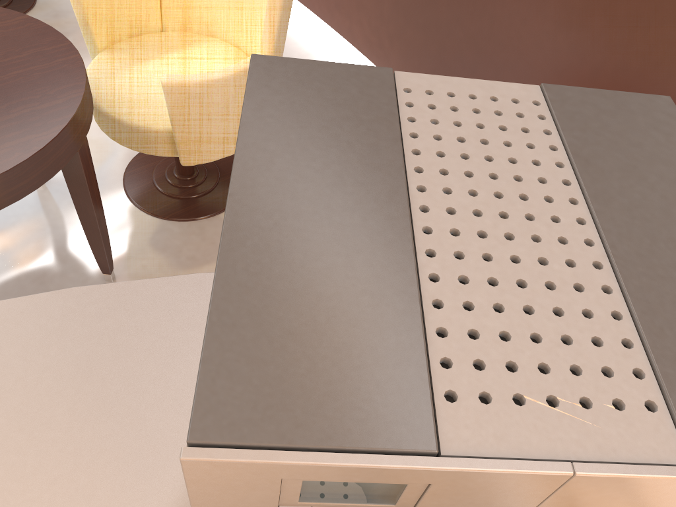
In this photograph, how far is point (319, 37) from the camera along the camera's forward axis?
3.13m

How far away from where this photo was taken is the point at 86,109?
1532 mm

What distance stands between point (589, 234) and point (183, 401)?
1.36 feet

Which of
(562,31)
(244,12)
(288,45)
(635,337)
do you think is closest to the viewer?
(635,337)

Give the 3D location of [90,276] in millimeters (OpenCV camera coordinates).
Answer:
(-833, 79, 1967)

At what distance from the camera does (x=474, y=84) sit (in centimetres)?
36

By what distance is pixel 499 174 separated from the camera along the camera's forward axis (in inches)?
12.1

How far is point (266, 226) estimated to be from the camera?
262mm

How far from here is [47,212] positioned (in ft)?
6.98

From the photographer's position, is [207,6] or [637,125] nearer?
[637,125]

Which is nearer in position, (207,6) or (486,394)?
(486,394)

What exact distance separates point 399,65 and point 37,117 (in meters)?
1.68

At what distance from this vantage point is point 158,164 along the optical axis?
2328 mm

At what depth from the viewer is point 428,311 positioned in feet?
0.80

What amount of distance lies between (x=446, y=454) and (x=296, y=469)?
5cm

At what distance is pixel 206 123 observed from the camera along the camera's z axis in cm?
175

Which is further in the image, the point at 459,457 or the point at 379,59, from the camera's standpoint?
the point at 379,59

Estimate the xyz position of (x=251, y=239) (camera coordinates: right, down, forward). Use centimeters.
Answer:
(-4, -1, 26)

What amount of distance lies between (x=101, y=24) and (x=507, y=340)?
2.11 m

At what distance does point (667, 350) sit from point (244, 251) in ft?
0.59

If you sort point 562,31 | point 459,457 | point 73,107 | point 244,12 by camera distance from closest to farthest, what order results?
1. point 459,457
2. point 73,107
3. point 562,31
4. point 244,12

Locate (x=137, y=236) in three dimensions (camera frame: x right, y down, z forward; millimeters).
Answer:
(-720, -63, 2104)

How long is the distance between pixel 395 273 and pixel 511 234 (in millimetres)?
66
